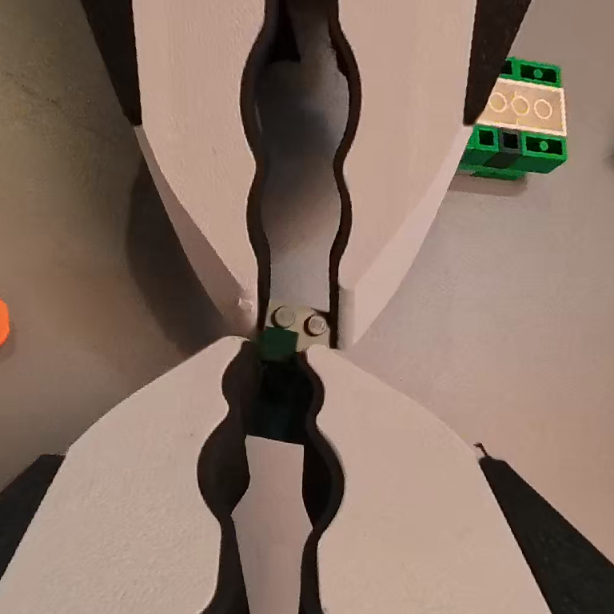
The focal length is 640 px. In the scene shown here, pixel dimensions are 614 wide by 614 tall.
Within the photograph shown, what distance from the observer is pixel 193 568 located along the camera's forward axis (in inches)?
2.86

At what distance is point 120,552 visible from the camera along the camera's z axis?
0.242 feet

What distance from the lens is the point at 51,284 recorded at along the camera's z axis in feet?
0.572

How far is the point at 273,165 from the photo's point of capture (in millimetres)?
204

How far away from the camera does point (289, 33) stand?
214mm

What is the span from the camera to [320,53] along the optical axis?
8.63 inches

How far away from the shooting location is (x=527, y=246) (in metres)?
0.223
